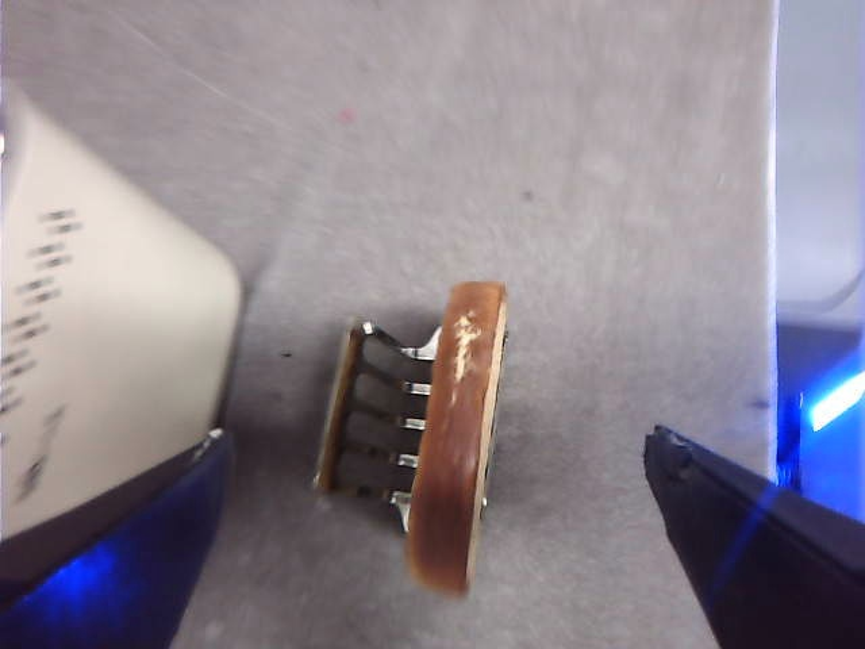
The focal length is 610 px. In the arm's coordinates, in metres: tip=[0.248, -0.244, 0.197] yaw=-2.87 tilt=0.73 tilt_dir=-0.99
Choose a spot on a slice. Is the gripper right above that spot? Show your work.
Slice: at (458, 434)
Spot straight below the gripper: (543, 497)
Gap right in the picture ≈ -0.009 m
Gap up in the picture ≈ 0.012 m
Picture right, in the arm's axes = (cos(yaw), sin(yaw)) = (cos(-2.87), sin(-2.87)) = (-0.963, -0.268)
Picture up, in the arm's axes = (-sin(yaw), cos(yaw)) = (0.268, -0.963)
Move = gap right · picture right + gap up · picture up = -0.009 · (-0.963, -0.268) + 0.012 · (0.268, -0.963) = (0.012, -0.009) m
Target = tip + move = (0.248, -0.244) + (0.012, -0.009) = (0.260, -0.253) m
Distance to move = √(0.012² + (-0.009)²) = 0.015 m
Lined up (within 0.02 m)? 0.015 < 0.02, so yes
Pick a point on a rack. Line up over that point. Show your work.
Rack: at (366, 419)
Spot straight below the gripper: (543, 497)
Gap right in the picture ≈ -0.093 m
Gap up in the picture ≈ 0.043 m
Picture right, in the arm's axes = (cos(yaw), sin(yaw)) = (cos(-2.87), sin(-2.87)) = (-0.963, -0.268)
Picture up, in the arm's axes = (-sin(yaw), cos(yaw)) = (0.268, -0.963)
Move = gap right · picture right + gap up · picture up = -0.093 · (-0.963, -0.268) + 0.043 · (0.268, -0.963) = (0.101, -0.016) m
Target = tip + move = (0.248, -0.244) + (0.101, -0.016) = (0.349, -0.260) m
Distance to move = √(0.101² + (-0.016)²) = 0.102 m
Lined up before the move (within 0.02 m)? 0.102 ≥ 0.02, so no
